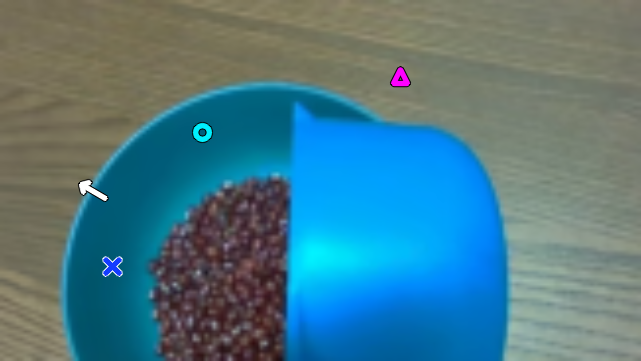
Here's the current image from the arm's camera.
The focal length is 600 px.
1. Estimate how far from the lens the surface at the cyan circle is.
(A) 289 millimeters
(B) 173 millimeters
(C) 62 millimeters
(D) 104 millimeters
(A) 289 millimeters
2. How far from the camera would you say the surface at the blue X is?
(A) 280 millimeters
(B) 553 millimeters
(A) 280 millimeters
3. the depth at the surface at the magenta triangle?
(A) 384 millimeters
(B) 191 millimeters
(A) 384 millimeters
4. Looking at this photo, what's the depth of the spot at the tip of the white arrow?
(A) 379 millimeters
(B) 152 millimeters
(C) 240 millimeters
(A) 379 millimeters
